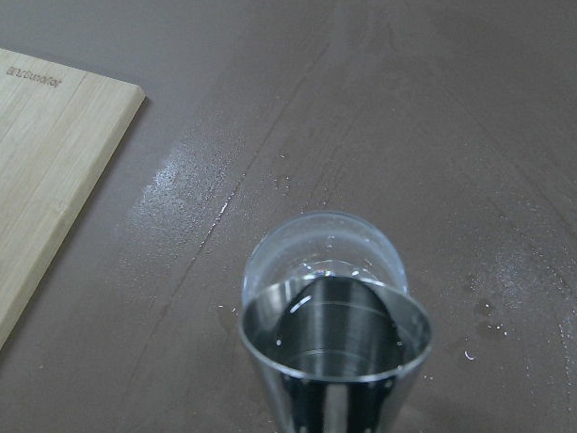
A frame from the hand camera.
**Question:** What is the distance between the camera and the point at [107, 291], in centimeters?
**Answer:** Approx. 38 centimeters

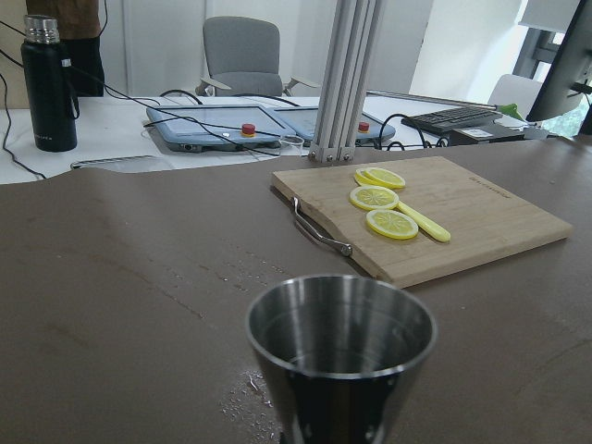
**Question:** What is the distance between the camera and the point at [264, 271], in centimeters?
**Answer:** Approx. 40 centimeters

